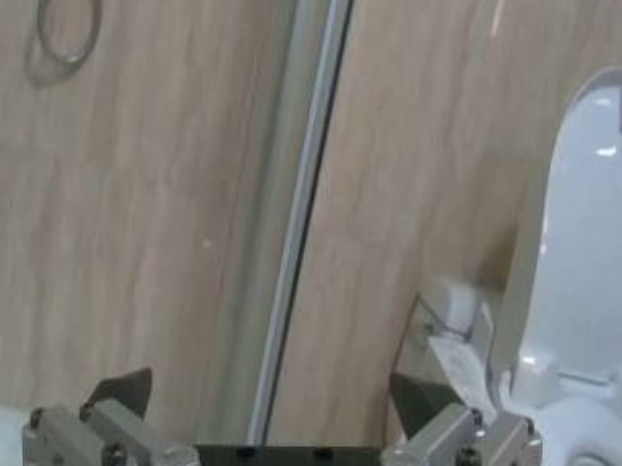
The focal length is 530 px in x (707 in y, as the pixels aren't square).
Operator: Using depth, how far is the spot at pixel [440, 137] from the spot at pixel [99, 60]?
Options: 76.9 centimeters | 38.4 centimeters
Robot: 76.9 centimeters
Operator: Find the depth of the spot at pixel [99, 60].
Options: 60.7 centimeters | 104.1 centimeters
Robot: 104.1 centimeters
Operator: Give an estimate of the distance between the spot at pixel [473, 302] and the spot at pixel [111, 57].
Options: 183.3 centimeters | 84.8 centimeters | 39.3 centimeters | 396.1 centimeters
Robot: 84.8 centimeters
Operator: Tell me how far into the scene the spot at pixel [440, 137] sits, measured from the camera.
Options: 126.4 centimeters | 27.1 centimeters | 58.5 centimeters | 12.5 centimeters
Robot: 126.4 centimeters
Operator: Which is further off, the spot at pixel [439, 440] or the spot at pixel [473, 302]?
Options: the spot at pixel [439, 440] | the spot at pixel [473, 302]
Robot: the spot at pixel [473, 302]
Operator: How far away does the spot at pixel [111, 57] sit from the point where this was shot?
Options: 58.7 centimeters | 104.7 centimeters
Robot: 104.7 centimeters
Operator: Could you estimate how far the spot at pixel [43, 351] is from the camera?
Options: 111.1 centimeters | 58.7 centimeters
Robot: 111.1 centimeters
